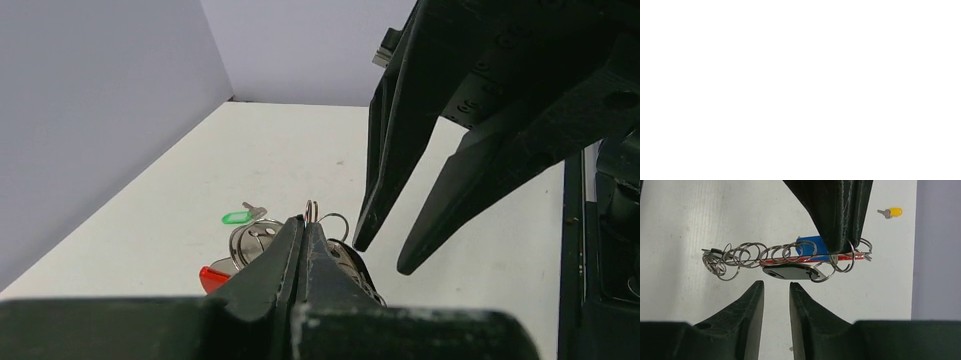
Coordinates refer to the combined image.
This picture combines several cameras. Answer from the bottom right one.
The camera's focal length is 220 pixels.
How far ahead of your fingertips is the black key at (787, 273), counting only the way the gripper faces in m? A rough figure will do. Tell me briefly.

0.01 m or so.

